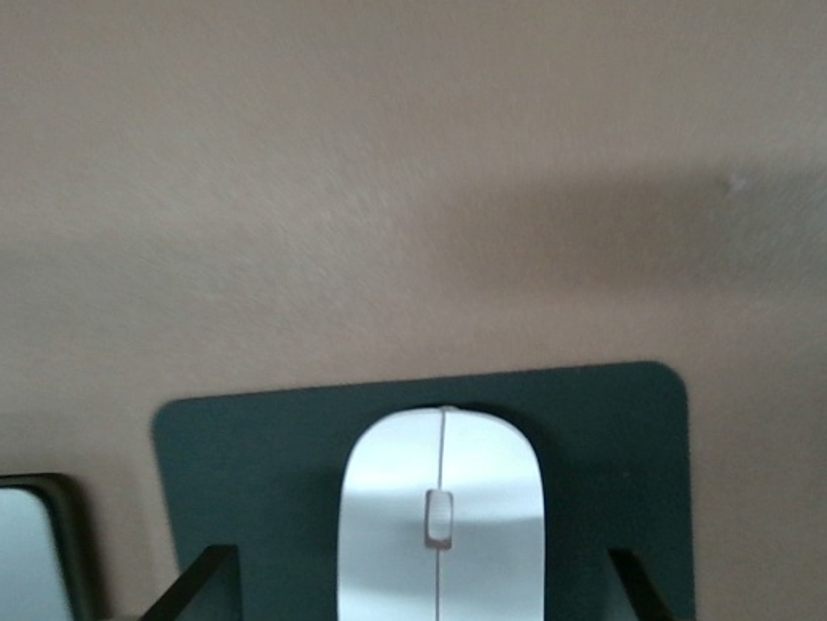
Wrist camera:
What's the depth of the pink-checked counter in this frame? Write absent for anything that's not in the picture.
absent
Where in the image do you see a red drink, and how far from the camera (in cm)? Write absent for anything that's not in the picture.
absent
